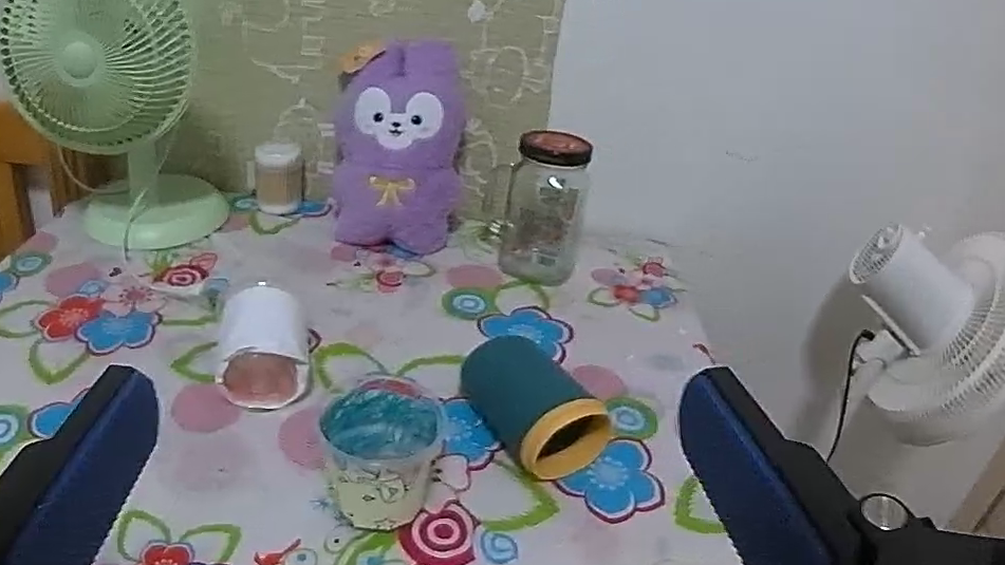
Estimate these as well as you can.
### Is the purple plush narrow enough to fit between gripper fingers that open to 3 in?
No

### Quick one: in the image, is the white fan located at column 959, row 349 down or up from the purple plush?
Down

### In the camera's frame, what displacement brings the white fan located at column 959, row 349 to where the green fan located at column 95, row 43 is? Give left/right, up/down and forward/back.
Left by 35.7 in / up by 12.3 in / back by 0.6 in

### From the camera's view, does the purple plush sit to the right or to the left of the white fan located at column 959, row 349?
Left

